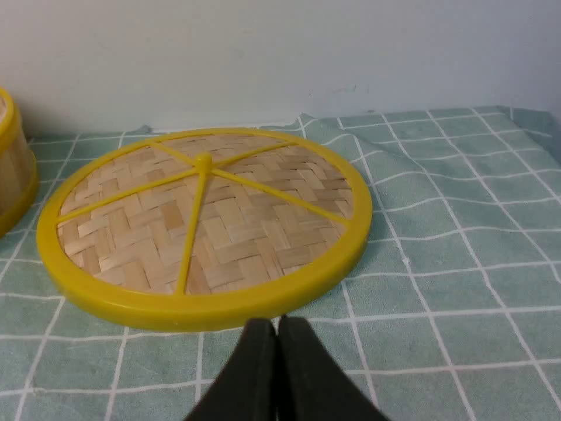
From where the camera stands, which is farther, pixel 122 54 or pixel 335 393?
pixel 122 54

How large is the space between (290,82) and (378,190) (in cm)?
17.0

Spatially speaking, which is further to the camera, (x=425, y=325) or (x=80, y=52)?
(x=80, y=52)

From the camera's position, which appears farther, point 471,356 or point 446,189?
point 446,189

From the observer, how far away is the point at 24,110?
0.536 meters

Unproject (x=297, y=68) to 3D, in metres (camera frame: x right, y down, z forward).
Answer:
(0.017, -0.143, 0.536)

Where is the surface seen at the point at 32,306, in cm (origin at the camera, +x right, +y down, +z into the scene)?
(-16.2, 6.3, 34.1)

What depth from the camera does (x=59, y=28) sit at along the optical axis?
1.613 ft

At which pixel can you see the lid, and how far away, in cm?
[204,222], 36.7 cm

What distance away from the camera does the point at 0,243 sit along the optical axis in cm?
39.8

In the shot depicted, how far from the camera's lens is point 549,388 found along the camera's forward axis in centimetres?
28.2

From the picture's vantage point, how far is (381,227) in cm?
40.1

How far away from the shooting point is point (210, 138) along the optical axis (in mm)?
479

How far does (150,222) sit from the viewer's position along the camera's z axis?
14.65 inches

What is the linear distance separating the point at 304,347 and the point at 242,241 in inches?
10.17

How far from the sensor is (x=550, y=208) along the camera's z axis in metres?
0.419

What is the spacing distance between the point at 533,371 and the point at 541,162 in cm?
24.6

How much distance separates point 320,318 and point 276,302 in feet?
0.096
